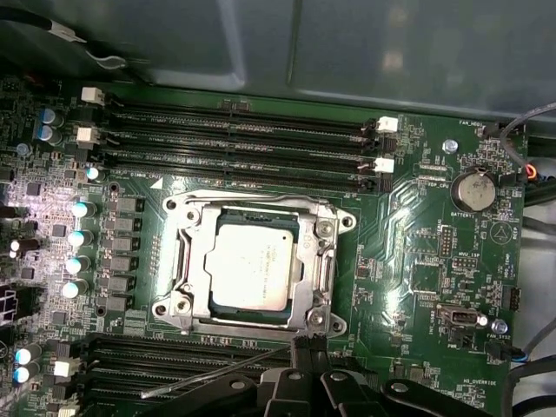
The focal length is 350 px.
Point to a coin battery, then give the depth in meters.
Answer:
(477, 190), 0.179 meters

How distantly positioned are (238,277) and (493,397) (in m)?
0.15

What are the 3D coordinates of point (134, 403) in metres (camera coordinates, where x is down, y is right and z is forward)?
(0.097, -0.073, 0.176)

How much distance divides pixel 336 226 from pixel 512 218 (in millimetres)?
98

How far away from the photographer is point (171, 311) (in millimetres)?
176

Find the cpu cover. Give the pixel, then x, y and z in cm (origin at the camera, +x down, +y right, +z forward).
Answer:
(323, 261), at (2.4, 2.4, 17.7)

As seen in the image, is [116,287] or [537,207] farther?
[537,207]

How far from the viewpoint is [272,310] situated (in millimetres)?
175

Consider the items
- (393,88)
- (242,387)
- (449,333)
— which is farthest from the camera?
(449,333)

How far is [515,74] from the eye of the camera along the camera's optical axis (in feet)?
0.46

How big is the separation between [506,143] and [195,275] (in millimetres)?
171

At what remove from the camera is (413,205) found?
18.5 cm

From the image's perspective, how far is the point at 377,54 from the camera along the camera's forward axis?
13.4cm

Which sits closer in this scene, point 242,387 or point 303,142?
point 242,387

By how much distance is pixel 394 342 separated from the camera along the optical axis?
0.600ft

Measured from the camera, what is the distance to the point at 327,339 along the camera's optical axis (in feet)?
0.60

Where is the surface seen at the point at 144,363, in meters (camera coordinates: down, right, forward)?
(0.078, -0.069, 0.178)

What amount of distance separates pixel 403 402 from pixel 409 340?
9.8 centimetres

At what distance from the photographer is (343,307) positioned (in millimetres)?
183

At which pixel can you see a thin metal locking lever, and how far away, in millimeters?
(189,380), 176 millimeters
